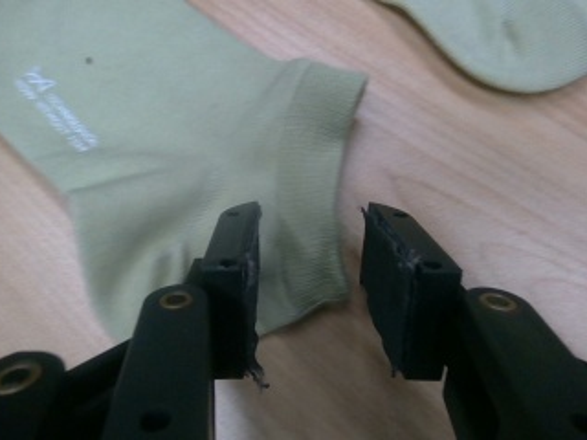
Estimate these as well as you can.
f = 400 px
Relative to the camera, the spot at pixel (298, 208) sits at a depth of 11 cm.
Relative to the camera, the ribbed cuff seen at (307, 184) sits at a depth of 12 cm.
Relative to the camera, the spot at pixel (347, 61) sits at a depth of 13 cm.
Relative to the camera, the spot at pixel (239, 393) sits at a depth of 11 cm.
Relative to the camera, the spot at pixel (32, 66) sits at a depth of 13 cm.
